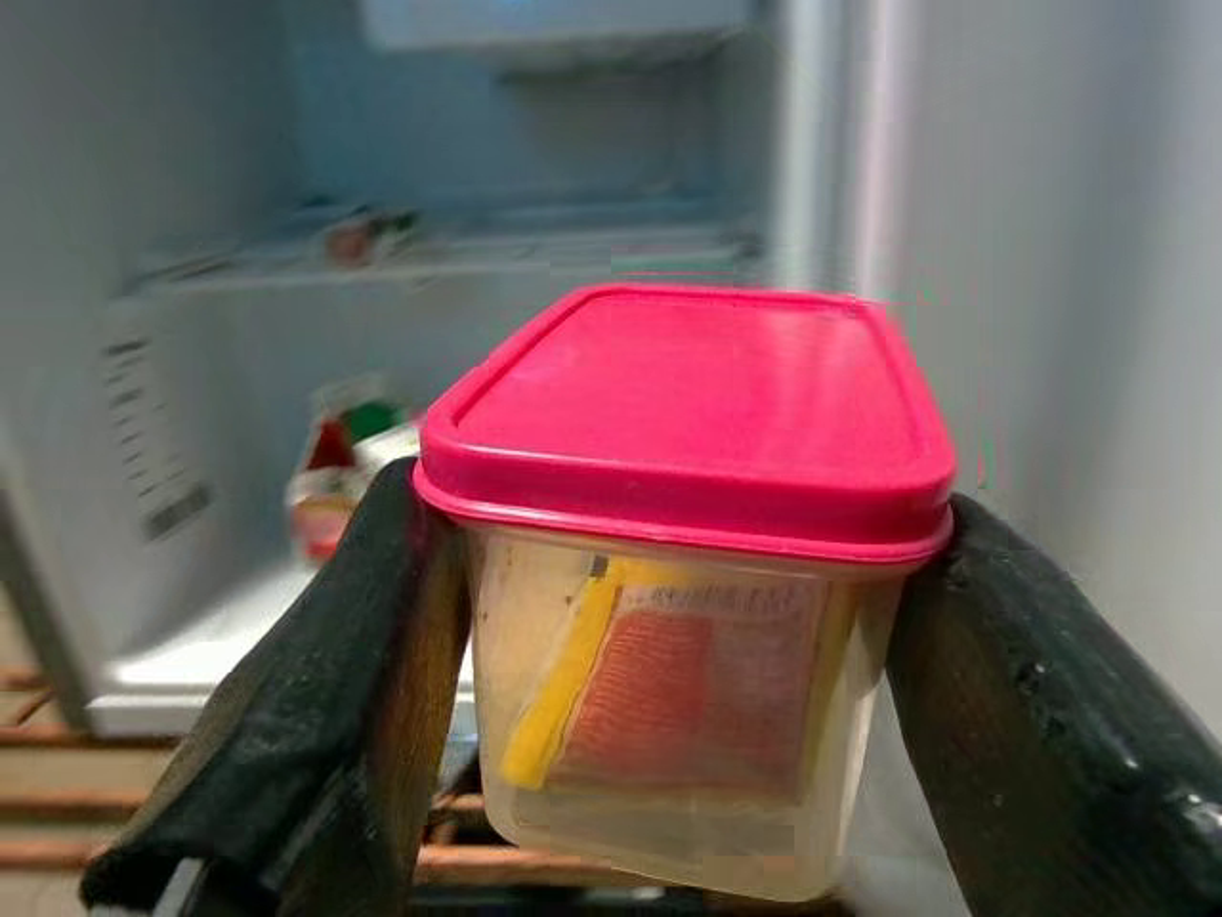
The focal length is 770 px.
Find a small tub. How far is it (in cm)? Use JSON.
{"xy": [694, 478], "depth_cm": 7.5}
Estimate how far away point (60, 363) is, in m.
0.39
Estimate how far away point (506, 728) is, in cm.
10.1
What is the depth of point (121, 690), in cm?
40.7
